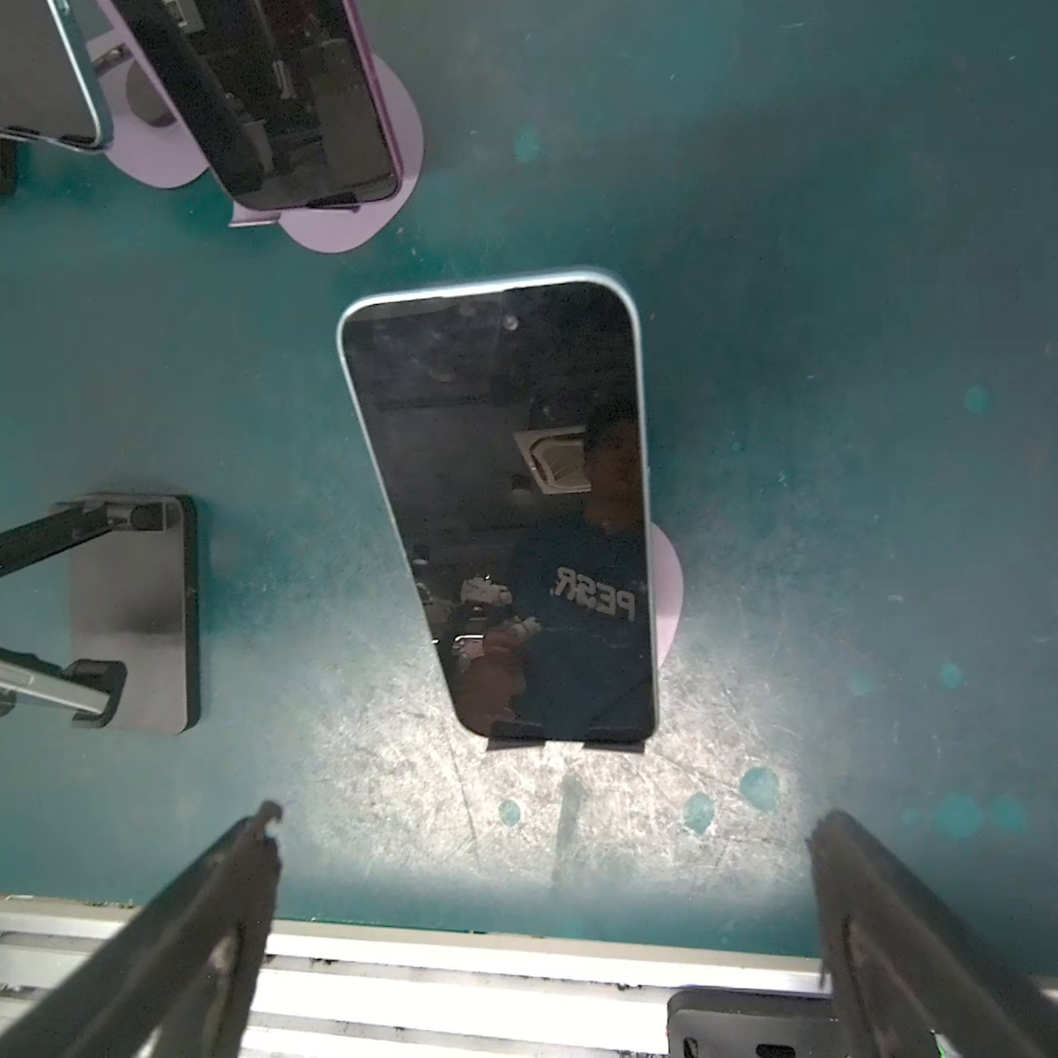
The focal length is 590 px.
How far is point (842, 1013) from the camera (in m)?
0.09
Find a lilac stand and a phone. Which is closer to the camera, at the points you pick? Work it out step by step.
Lilac stand: pixel (324, 229), depth ≈ 28.1 cm
Phone: pixel (494, 376), depth ≈ 13.8 cm
Depths: 13.8 < 28.1
Closer: phone
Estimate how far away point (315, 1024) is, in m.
0.31
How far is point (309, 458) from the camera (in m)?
0.29
